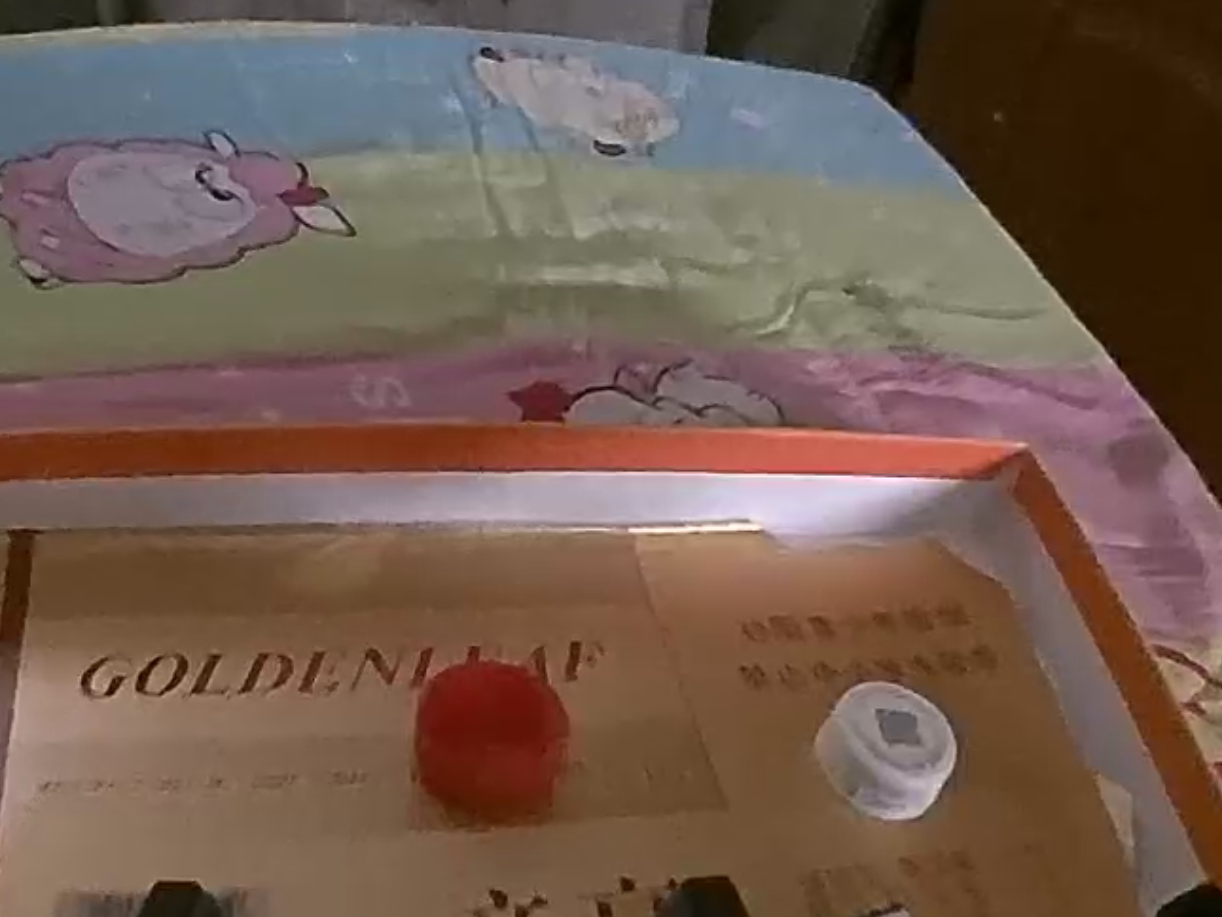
Q1. If the red cap at pixel (x=493, y=734) were stacked directly on top of the white cap at pixel (x=881, y=753), which way would the red cap at pixel (x=493, y=734) have to shift sideways in the image: right or left?
A1. Right

Q2. Seen from the camera, is the motion right or left when the hand shifts sideways from where the red cap at pixel (x=493, y=734) is to where the white cap at pixel (x=881, y=753) is?
A2. Right

